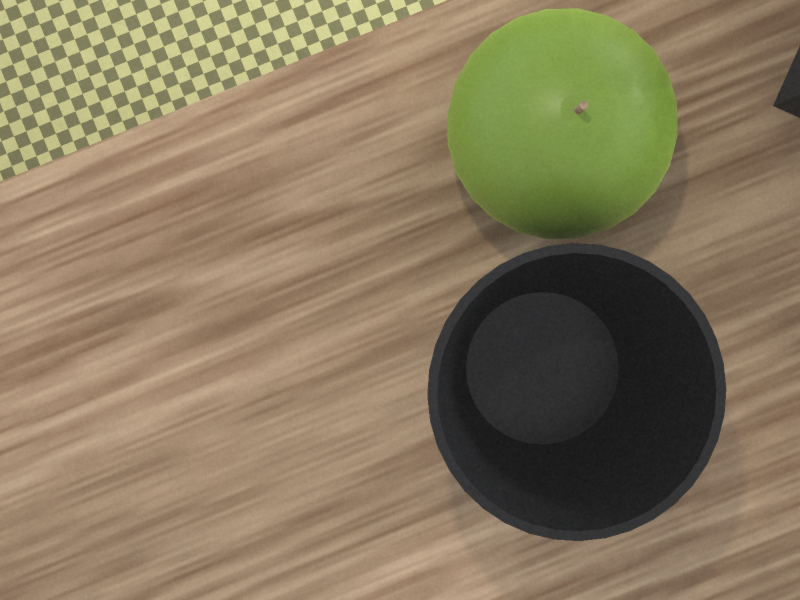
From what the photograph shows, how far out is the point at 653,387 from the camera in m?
0.366

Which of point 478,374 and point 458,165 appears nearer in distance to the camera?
point 458,165

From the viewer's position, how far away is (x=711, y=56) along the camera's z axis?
1.309 ft

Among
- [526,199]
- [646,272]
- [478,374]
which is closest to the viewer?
[646,272]

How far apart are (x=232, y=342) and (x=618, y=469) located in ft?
0.487

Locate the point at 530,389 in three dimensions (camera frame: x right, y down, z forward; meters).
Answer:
(0.049, 0.033, 0.399)

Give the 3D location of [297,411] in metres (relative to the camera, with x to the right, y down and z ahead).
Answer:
(-0.039, 0.042, 0.403)

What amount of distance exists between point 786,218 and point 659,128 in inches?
3.61

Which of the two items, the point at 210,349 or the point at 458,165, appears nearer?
the point at 458,165

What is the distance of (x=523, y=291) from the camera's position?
1.272 ft

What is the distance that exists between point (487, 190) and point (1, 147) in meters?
0.839

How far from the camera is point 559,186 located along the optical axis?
1.101ft

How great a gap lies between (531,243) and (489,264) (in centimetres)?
1.8

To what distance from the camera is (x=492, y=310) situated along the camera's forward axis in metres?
0.397

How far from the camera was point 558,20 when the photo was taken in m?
0.340

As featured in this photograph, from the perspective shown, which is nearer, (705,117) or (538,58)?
(538,58)

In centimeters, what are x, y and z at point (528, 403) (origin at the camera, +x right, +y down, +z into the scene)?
(4.8, 3.8, 39.9)

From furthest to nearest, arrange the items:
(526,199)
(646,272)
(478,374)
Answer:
(478,374) → (526,199) → (646,272)

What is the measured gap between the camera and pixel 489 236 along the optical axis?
40.1 cm

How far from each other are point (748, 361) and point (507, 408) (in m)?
0.093

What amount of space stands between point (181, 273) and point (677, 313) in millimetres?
182

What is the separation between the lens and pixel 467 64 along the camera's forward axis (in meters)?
0.356

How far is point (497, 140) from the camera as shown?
0.336 metres
